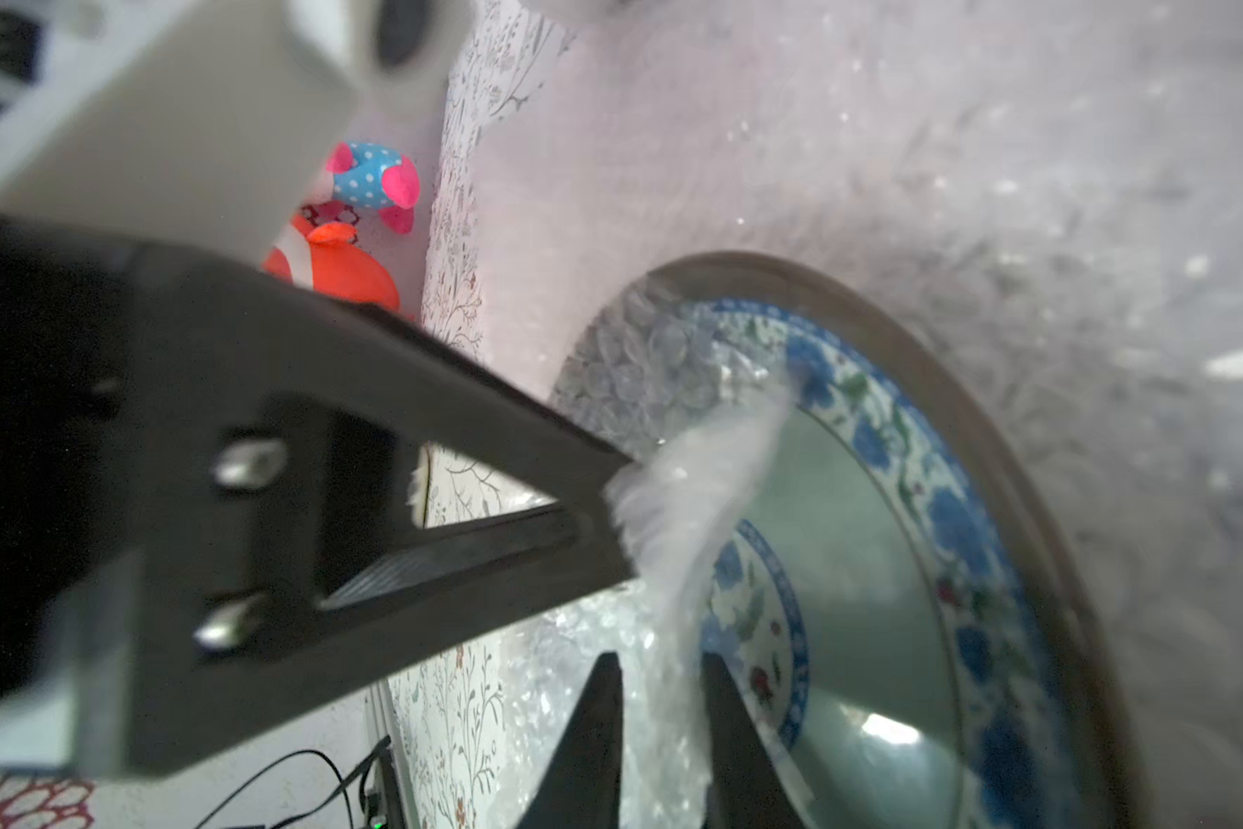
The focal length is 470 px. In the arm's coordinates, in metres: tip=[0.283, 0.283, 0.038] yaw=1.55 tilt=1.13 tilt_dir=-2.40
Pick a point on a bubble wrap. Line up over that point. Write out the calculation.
Bubble wrap: at (1061, 174)
Spot straight below the gripper: (662, 684)
Offset right in the image ≈ 0.069 m
Offset up in the image ≈ 0.075 m
Image right, in the arm's axes = (cos(yaw), sin(yaw)) = (cos(1.55), sin(1.55)) = (0.021, 1.000)
Image up, in the arm's axes = (-sin(yaw), cos(yaw)) = (-1.000, 0.021)
Move = offset right × image right + offset up × image up = 0.069 × (0.021, 1.000) + 0.075 × (-1.000, 0.021) = (-0.074, 0.071) m
Target = tip + move = (0.283, 0.283) + (-0.074, 0.071) = (0.209, 0.354) m
Length of the move = √((-0.074)² + 0.071²) = 0.103 m
Already lined up (within 0.02 m)? 0.103 ≥ 0.02, so no
